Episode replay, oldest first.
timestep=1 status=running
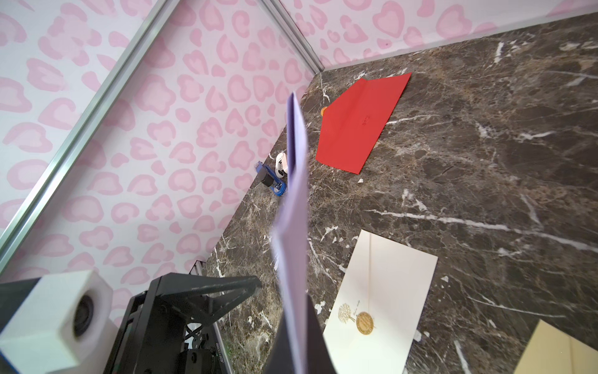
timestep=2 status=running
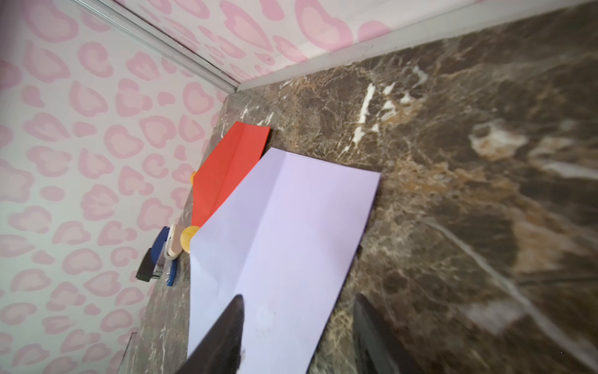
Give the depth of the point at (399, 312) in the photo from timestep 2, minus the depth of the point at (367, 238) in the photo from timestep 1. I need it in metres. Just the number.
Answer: -0.245
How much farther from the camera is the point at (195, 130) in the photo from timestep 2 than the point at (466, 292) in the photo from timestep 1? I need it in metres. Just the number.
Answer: 0.317
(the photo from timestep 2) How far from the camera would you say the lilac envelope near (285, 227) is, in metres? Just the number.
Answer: 0.163
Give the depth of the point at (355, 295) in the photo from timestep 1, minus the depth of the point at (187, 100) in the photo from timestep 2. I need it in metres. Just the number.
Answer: -0.212
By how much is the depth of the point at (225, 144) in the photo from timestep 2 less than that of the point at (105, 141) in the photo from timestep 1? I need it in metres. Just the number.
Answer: 0.162
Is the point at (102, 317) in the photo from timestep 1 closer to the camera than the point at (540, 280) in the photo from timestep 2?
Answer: no
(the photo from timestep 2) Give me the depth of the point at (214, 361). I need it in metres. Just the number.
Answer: 0.063
